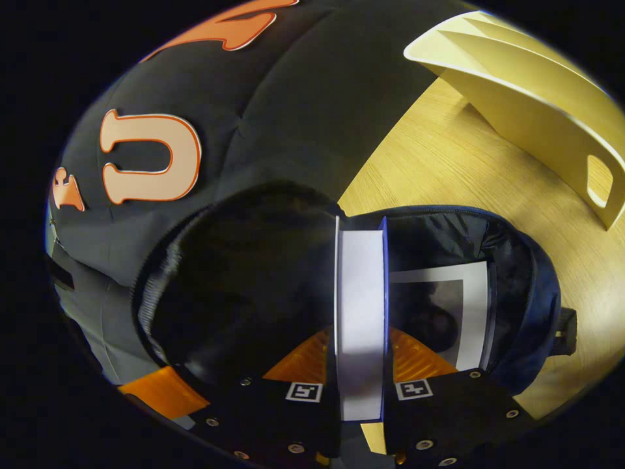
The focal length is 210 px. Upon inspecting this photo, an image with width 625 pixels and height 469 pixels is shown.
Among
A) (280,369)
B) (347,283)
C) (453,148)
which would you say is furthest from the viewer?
(453,148)

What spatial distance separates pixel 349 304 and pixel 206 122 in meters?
0.45

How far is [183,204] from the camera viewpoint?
1.637ft

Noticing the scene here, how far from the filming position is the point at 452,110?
0.28 meters

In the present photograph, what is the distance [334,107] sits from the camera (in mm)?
378

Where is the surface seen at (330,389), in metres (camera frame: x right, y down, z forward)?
(0.003, 0.075, 0.067)

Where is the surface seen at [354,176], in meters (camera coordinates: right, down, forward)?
(0.111, -0.183, 0.551)

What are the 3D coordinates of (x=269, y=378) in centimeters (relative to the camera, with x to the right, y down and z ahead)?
(-2.5, 7.6, 7.7)

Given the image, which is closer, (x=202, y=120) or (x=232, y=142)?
(x=202, y=120)

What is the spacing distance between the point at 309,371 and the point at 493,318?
21.4cm

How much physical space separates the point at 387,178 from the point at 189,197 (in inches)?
19.69

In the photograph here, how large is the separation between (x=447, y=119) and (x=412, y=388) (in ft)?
1.51

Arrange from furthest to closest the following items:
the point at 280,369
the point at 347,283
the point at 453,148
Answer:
1. the point at 453,148
2. the point at 347,283
3. the point at 280,369

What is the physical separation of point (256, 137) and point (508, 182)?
1.568 feet

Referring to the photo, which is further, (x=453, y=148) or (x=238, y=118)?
(x=238, y=118)

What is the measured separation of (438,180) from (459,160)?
0.06 metres

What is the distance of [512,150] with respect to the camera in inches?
6.83

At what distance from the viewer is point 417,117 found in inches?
14.60

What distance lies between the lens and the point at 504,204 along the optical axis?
19.2 centimetres

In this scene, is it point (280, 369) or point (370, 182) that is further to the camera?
point (370, 182)

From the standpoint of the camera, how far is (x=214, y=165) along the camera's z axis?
43.1cm

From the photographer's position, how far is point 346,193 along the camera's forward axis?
593 millimetres

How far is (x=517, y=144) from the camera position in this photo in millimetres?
157
